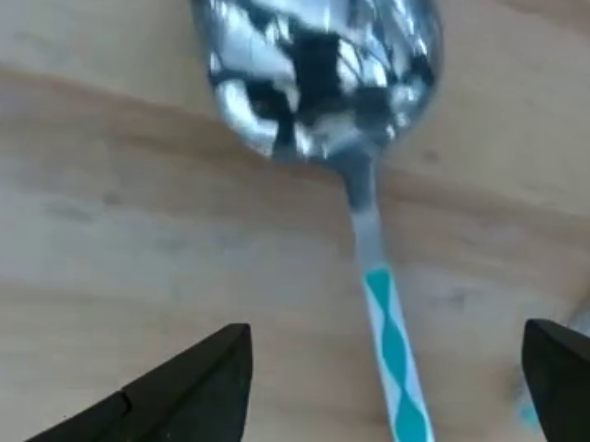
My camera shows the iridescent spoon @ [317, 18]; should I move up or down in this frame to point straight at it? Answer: Direction: up.
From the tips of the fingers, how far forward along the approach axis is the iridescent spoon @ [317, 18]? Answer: Still 0.9 cm.
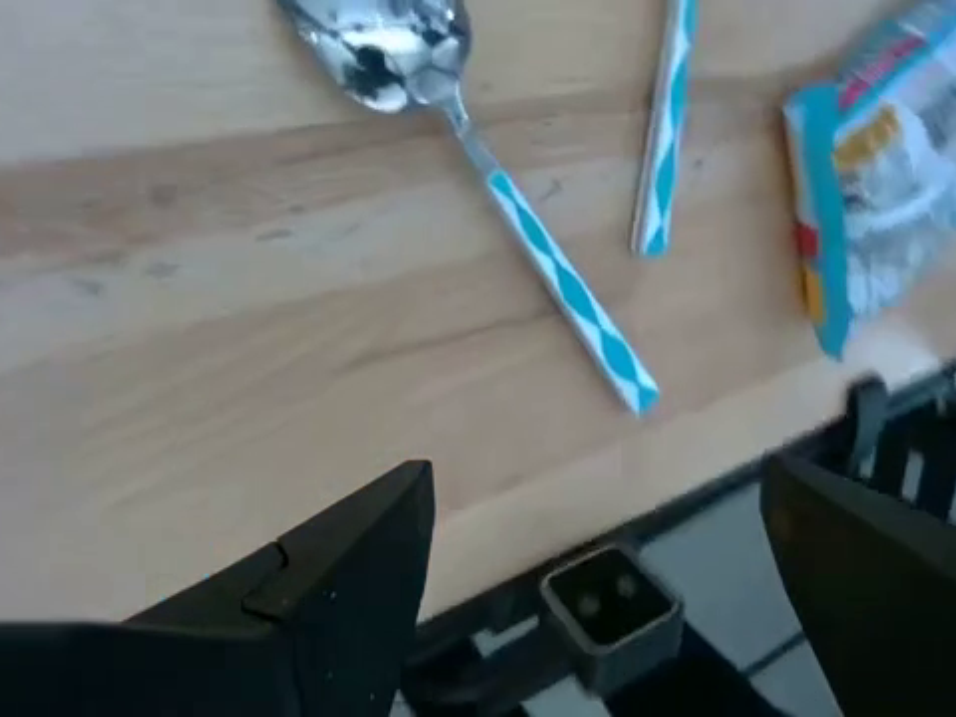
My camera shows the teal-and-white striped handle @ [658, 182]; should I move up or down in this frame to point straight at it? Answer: Direction: up.
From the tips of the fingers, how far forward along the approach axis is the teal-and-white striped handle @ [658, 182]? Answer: Still 14.3 cm.
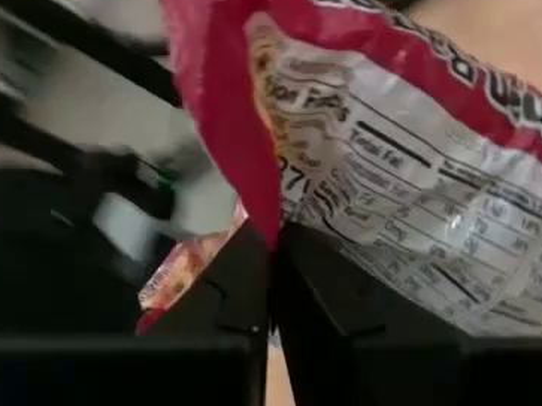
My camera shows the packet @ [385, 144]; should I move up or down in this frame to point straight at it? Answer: Direction: up.
